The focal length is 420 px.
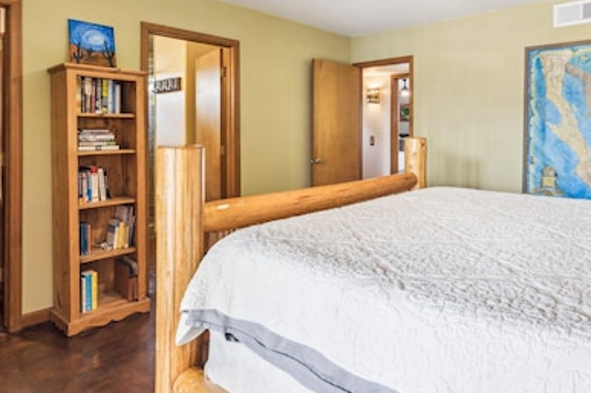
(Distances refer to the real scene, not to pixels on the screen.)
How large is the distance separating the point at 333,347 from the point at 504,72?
11.0 ft

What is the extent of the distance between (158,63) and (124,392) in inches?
173

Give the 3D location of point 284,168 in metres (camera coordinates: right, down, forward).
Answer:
(-0.08, -0.30, 4.43)

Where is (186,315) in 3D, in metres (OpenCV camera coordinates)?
(-0.35, 0.39, 1.57)

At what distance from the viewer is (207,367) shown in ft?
5.49

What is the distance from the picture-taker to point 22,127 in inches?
117

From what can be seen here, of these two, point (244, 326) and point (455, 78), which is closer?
point (244, 326)

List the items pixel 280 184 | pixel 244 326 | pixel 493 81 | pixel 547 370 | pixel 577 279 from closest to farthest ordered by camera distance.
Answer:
pixel 547 370
pixel 577 279
pixel 244 326
pixel 493 81
pixel 280 184

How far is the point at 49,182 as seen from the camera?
3102mm

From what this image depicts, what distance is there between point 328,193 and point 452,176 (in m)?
2.44

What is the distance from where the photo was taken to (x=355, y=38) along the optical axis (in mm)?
4794

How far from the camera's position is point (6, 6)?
285 cm

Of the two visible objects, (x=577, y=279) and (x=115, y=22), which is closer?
(x=577, y=279)

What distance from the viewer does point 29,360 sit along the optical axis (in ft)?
8.84

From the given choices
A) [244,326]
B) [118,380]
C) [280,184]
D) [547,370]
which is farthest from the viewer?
[280,184]

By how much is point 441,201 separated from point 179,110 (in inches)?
154

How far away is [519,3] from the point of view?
326cm

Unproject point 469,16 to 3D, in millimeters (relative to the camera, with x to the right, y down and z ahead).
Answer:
(1697, -1761, 3673)

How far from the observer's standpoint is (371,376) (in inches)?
41.9

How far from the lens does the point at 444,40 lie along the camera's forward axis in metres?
3.91

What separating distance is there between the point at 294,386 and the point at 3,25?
9.66ft

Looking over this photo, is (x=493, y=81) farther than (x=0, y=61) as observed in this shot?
Yes

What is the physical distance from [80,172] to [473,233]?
258cm
